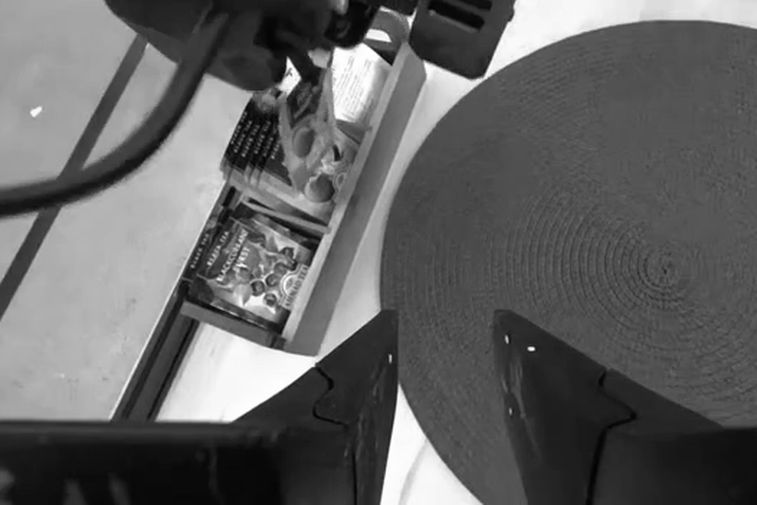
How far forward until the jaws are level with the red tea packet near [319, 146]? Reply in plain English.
About 20.8 cm.
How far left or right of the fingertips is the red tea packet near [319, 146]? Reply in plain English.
6.7 cm to the left, approximately.
